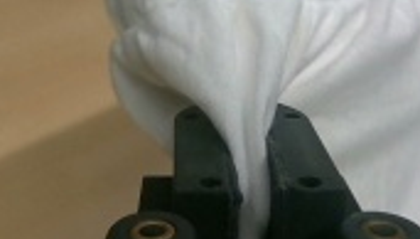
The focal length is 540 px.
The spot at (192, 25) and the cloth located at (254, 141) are 1.3 inches apart.
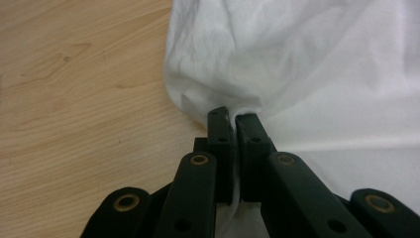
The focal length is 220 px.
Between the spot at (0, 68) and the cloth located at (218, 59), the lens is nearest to the cloth located at (218, 59).
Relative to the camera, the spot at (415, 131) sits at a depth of 4.0 inches.
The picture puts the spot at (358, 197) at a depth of 2.4 inches.
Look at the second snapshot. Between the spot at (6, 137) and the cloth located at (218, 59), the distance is 6.6 inches.
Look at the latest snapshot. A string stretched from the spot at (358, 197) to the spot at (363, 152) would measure 2.2 inches.
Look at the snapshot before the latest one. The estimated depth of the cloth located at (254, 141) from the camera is 3.8 inches.
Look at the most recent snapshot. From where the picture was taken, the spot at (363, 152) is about 4.1 inches away.
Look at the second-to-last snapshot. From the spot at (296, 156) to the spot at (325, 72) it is 1.9 inches.
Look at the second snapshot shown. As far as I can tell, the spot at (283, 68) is 4.6 inches from the camera.
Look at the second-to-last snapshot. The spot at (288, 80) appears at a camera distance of 4.9 inches.
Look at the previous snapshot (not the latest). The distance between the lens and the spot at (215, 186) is 3.3 inches.
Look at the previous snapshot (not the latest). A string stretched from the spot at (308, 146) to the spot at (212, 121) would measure 0.8 inches.
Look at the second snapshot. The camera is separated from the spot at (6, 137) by 6.3 inches.
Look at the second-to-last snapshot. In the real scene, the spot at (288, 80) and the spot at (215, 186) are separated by 1.9 inches, point to point.
